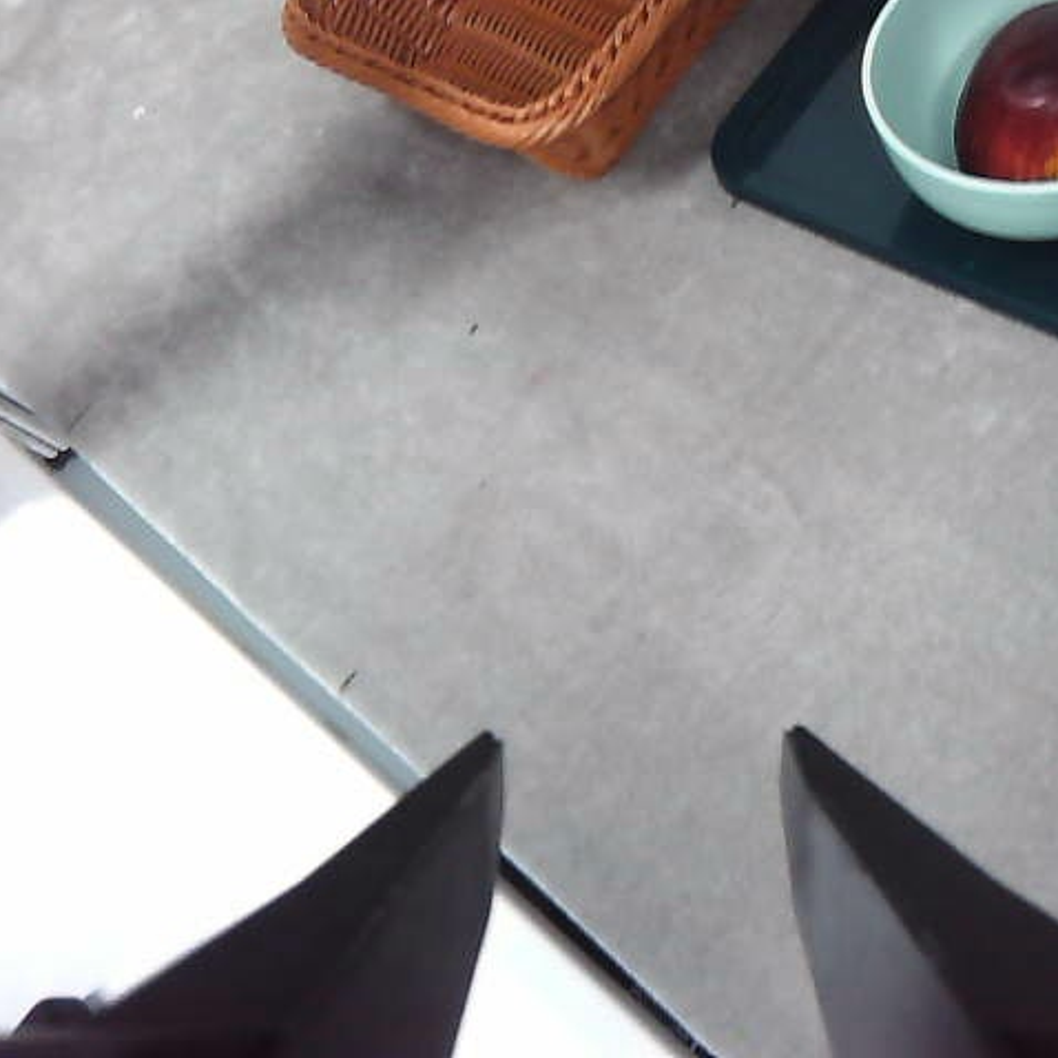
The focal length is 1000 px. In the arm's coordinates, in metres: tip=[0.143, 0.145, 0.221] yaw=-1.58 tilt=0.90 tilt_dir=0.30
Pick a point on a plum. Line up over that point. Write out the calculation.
Plum: at (1052, 89)
Going straight down, the gripper lands at: (880, 923)
Error right in the image ~ 0.085 m
Error up in the image ~ 0.234 m
Image right, in the arm's axes = (cos(yaw), sin(yaw)) = (cos(-1.58), sin(-1.58)) = (-0.009, -1.000)
Image up, in the arm's axes = (-sin(yaw), cos(yaw)) = (1.000, -0.009)
Move = error right * image right + error up * image up = 0.085 * (-0.009, -1.000) + 0.234 * (1.000, -0.009) = (0.233, -0.087) m
Target = tip + move = (0.143, 0.145) + (0.233, -0.087) = (0.376, 0.058) m
Distance to move = sqrt(0.233**2 + (-0.087)**2) = 0.249 m
Lined up already (within 0.02 m)? 0.249 >= 0.02, so no
